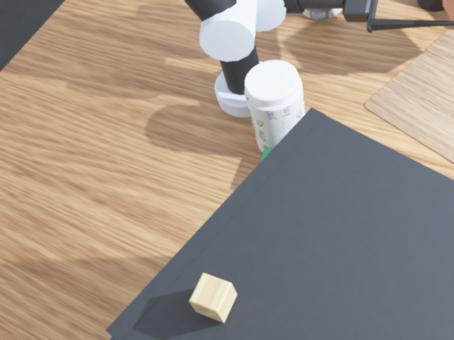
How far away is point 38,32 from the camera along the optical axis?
1207 mm

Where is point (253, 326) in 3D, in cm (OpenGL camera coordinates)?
(2.0, -12.0, -42.2)

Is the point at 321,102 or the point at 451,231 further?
the point at 321,102

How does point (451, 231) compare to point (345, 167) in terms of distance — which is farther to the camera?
point (345, 167)

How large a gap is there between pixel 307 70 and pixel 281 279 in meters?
0.614

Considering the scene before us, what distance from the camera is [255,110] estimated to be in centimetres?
79.8

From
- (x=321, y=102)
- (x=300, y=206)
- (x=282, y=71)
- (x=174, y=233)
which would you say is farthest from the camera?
(x=321, y=102)

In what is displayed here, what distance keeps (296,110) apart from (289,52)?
0.833ft

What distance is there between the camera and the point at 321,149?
50.0 centimetres

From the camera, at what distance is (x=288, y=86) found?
775 mm

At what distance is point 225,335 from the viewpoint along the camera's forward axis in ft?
1.387

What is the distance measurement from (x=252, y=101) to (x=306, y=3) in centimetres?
19.1

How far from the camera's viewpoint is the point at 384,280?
0.421 metres

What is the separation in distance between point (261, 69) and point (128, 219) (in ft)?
1.040

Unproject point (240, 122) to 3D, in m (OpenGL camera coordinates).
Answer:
(0.022, 0.081, -0.949)

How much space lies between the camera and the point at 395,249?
1.421ft

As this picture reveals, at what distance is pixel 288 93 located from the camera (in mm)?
770
